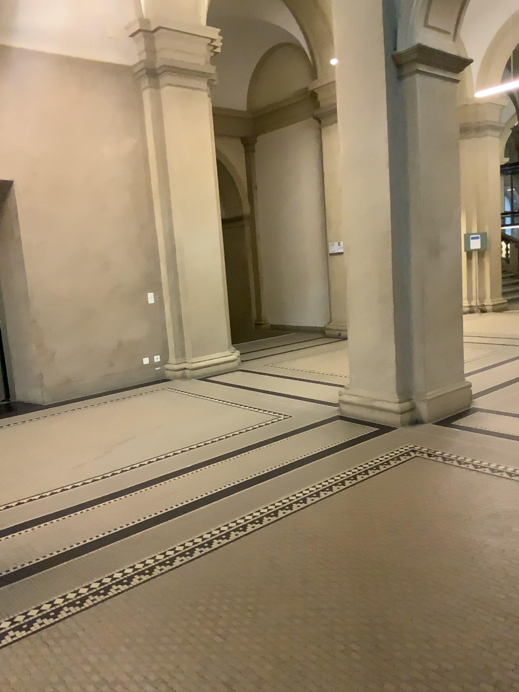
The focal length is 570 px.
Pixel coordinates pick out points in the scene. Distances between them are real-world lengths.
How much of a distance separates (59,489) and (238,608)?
2102mm

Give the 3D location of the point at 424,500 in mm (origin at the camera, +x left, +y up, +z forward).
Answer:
(-1030, -1003, 3559)

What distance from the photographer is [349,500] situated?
12.0 feet

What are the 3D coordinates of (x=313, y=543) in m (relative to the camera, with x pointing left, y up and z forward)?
(-0.30, -1.12, 3.14)

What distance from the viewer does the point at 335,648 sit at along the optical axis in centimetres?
228

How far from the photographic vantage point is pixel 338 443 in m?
4.75

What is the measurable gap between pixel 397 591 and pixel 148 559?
51.8 inches

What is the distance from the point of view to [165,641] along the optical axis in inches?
94.5

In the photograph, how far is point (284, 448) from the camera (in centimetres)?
476

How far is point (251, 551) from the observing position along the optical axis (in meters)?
3.10

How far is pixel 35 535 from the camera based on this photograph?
3463 millimetres

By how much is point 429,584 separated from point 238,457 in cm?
222

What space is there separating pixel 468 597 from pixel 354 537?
0.73 m

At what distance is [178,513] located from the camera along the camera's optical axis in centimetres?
366

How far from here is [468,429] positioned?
15.5ft

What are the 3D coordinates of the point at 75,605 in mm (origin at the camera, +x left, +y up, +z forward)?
(863, -1263, 2713)
